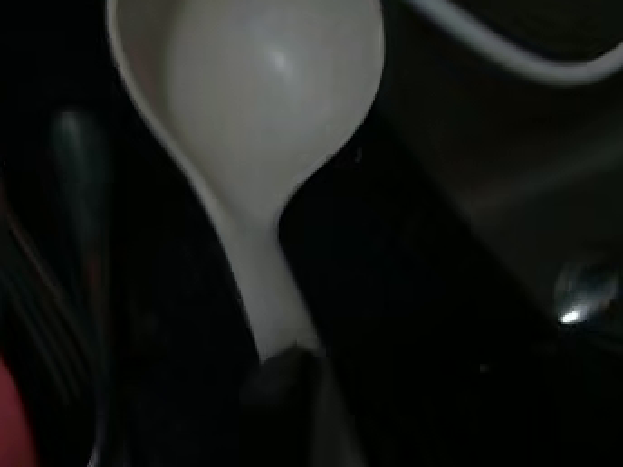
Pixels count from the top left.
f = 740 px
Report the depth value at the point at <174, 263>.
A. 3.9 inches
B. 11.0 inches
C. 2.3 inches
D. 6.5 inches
D. 6.5 inches
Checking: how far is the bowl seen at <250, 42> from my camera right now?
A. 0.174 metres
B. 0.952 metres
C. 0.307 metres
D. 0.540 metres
A. 0.174 metres
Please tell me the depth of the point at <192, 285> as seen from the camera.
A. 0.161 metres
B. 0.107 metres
A. 0.161 metres
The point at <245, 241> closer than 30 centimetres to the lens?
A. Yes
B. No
A. Yes
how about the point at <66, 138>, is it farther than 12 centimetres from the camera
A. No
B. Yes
B. Yes
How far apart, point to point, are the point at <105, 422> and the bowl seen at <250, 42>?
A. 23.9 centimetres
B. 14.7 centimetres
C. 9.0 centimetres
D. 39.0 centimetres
C. 9.0 centimetres
